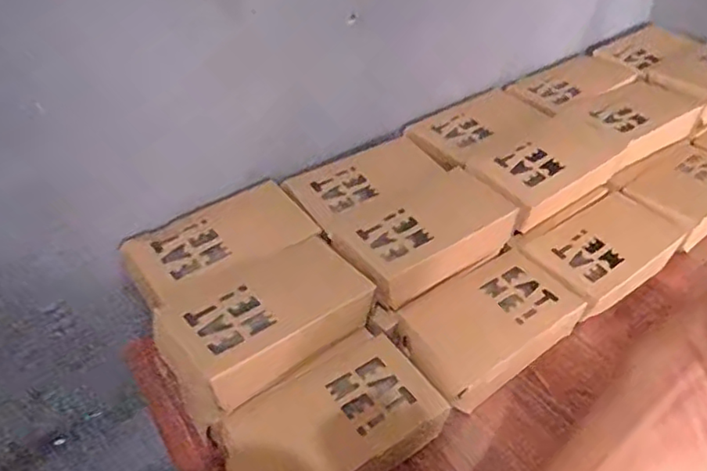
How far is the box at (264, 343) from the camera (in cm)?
46.6
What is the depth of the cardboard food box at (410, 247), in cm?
53.2
